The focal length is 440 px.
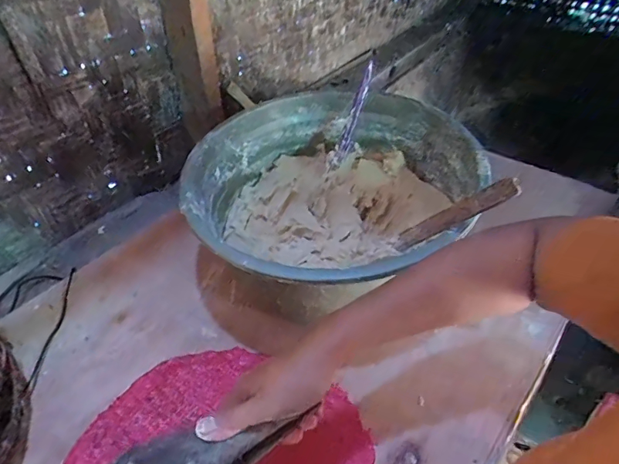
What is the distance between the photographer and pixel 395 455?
1.637 ft

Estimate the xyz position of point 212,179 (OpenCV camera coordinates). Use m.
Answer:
(-0.153, -0.083, 0.699)

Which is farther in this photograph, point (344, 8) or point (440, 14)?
point (440, 14)

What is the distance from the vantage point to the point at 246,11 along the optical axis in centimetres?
103.7

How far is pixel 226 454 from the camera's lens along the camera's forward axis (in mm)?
350

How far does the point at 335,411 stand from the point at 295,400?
0.621 feet

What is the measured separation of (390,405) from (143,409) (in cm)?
30.5

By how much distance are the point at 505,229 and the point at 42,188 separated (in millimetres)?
807

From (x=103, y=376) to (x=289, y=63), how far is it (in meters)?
0.934

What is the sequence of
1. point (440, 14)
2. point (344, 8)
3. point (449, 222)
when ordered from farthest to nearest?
point (440, 14) > point (344, 8) > point (449, 222)

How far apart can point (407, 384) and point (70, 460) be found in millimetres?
401

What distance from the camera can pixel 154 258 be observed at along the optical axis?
72.1 centimetres

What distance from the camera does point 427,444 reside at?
50.5 centimetres

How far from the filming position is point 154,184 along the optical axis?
3.341 feet

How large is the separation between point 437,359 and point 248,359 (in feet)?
0.818

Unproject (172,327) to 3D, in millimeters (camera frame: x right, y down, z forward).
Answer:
(-199, 138, 643)

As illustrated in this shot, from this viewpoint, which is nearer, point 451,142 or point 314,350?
point 314,350

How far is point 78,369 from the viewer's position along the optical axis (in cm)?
60.1

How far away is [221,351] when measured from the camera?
614 mm

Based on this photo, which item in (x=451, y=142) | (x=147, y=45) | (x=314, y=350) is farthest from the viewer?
(x=147, y=45)

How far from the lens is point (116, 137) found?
916 mm

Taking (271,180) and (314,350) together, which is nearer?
(314,350)

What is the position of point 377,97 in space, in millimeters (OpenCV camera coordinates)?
(111, -222, 731)
